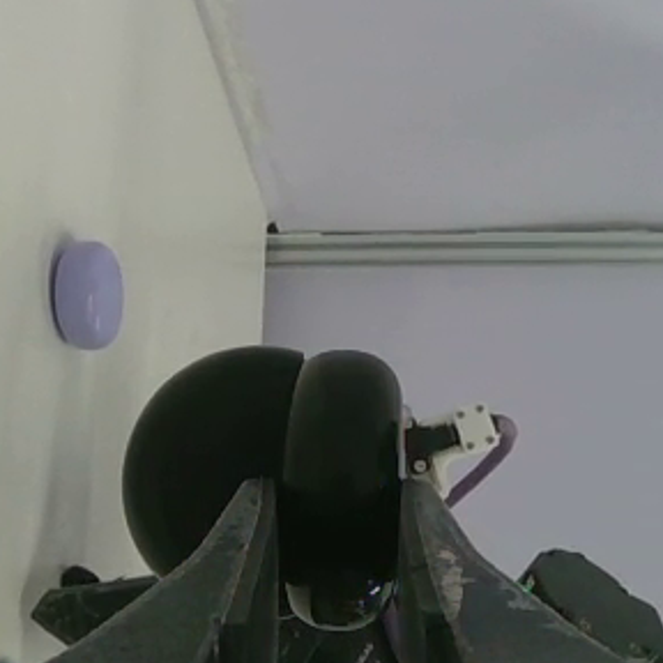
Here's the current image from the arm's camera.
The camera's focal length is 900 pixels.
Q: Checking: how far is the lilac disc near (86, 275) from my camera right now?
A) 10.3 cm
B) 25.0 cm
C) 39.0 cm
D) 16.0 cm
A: C
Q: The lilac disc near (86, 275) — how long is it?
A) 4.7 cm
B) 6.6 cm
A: A
